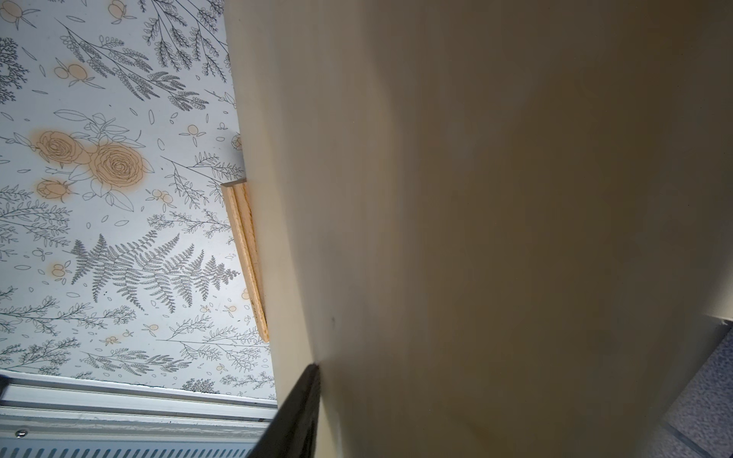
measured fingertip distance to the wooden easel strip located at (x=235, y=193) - 0.225 meters
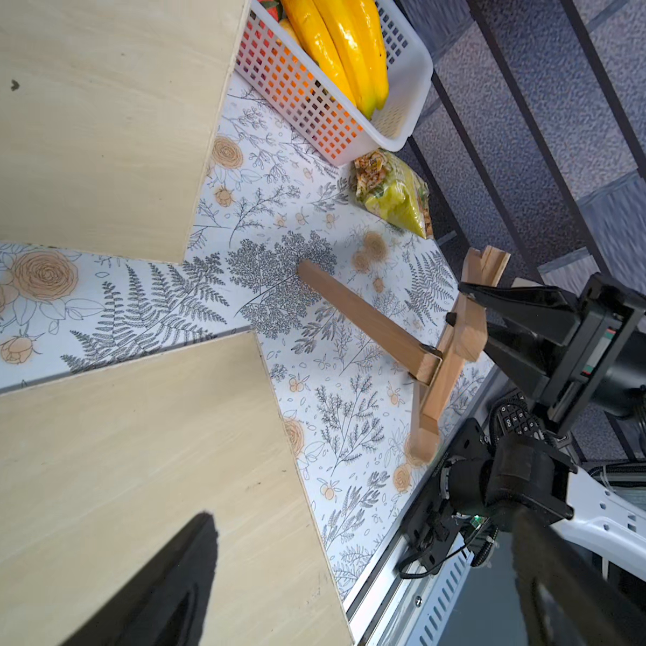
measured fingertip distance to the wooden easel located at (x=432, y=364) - 0.169 meters
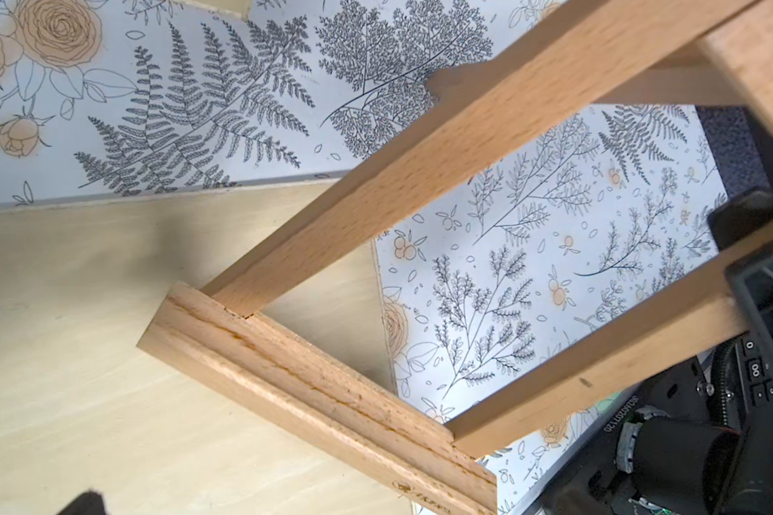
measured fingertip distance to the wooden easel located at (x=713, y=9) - 0.126 meters
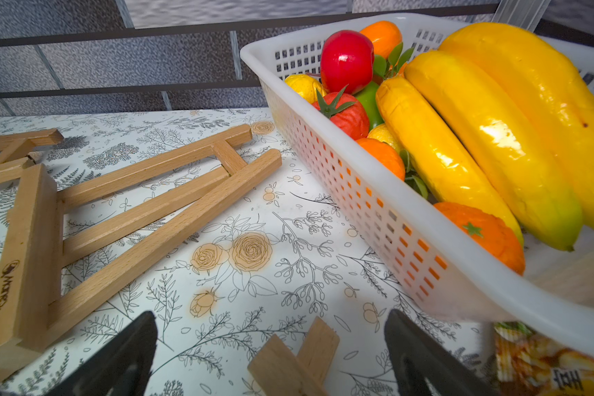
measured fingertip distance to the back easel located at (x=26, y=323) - 0.162 meters
